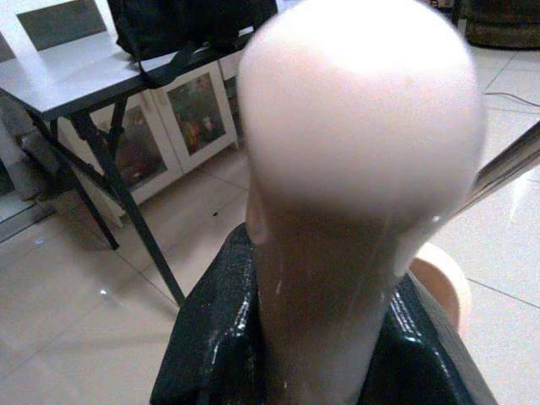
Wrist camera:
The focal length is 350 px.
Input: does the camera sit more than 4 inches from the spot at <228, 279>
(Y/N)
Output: N
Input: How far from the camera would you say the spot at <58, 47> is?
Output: 35.5 inches
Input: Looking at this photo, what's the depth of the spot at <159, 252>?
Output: 29.6 inches
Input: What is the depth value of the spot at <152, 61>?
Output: 23.0 inches
